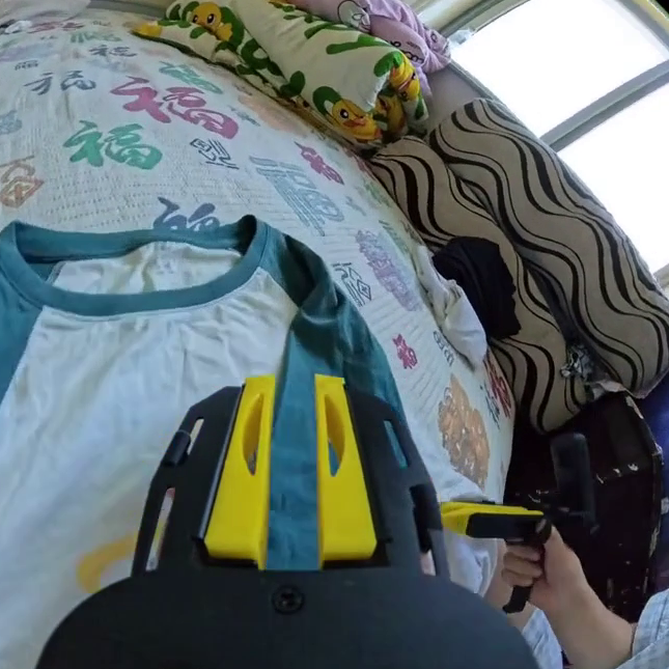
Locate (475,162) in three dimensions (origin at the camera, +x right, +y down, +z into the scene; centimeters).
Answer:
(46.8, -56.3, 82.0)

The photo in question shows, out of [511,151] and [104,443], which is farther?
[511,151]

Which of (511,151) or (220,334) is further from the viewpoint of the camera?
(511,151)

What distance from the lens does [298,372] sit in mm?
238

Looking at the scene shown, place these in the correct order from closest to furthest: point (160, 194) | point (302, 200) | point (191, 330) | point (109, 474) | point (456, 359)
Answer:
point (109, 474)
point (191, 330)
point (160, 194)
point (302, 200)
point (456, 359)

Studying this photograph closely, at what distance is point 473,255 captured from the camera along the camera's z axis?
2.378 feet

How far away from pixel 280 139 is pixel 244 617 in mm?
688

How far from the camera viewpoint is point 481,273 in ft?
2.344

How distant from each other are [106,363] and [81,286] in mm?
61

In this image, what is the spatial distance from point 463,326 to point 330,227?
0.340 m

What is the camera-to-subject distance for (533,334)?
2.617ft

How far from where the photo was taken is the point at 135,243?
0.189m

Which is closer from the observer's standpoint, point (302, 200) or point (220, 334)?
point (220, 334)

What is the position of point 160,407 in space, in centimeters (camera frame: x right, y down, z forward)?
(-10.5, 4.2, 15.2)

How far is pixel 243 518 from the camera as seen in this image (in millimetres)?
60

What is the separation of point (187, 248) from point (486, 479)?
21.78 inches

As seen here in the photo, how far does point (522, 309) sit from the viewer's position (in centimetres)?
80.3

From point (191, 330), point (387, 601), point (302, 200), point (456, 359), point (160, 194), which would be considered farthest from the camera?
point (456, 359)

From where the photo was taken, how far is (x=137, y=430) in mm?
136

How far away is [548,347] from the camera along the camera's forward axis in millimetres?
787

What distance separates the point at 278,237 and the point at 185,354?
0.175m

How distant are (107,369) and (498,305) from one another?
81.8cm

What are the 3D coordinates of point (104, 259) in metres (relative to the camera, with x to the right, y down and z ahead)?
(-0.163, -0.060, 0.166)
